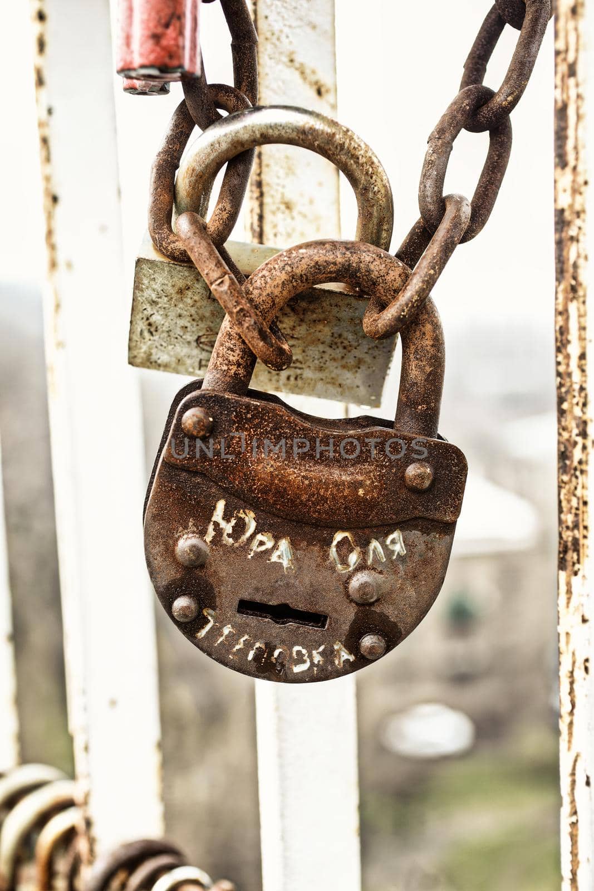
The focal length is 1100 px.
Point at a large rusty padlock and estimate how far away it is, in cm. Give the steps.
Location: (304, 497)
Endpoints: (269, 679), (358, 244)
Size in the image = √((358 − 269)² + (679 − 244)²) = 444 px
True size ≈ 12.1 cm
Depth = focal length × true size ÷ size in the image = 1100 × 12.1 ÷ 444 = 30.0 cm
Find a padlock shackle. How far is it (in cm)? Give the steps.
Location: (369, 282)
Endpoints: (245, 290), (445, 356)
Size in the image = √((445 − 245)² + (356 − 290)²) = 211 px
True size ≈ 5.6 cm
Depth = focal length × true size ÷ size in the image = 1100 × 5.6 ÷ 211 = 29.2 cm
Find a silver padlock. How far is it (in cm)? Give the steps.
Location: (308, 314)
Endpoints: (255, 384), (289, 109)
Size in the image = √((289 − 255)² + (384 − 109)²) = 277 px
True size ≈ 8.2 cm
Depth = focal length × true size ÷ size in the image = 1100 × 8.2 ÷ 277 = 32.6 cm
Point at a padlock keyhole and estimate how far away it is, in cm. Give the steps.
Location: (281, 614)
Endpoints: (237, 606), (327, 622)
Size in the image = √((327 − 237)² + (622 − 606)²) = 91 px
True size ≈ 2.6 cm
Depth = focal length × true size ÷ size in the image = 1100 × 2.6 ÷ 91 = 31.4 cm
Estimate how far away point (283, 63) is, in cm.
36.6
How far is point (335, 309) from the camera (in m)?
0.33
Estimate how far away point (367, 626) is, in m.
0.31
